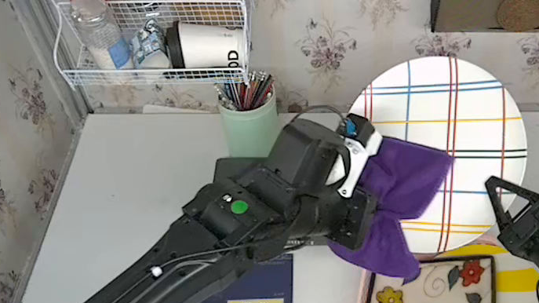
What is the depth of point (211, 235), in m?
0.501
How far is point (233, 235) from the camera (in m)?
0.502
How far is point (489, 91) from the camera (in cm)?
69.9
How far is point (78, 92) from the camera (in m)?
1.208
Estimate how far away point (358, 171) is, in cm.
66.0
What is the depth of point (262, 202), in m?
0.553
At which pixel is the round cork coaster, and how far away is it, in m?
(522, 9), 0.988 m
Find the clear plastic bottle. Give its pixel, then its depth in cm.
(95, 35), 93.5 cm
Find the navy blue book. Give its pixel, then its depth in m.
(260, 293), 0.952 m
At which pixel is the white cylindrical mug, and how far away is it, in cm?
(190, 45), 96.0 cm
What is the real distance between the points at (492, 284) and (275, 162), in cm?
45.8
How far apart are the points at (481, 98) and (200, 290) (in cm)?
40.9
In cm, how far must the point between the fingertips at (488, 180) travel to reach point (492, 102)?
9.6
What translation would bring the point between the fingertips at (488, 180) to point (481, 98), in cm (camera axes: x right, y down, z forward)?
-0.4, -10.0, 1.7
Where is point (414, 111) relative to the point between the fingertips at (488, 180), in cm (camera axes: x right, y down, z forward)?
-7.9, -8.9, 7.0
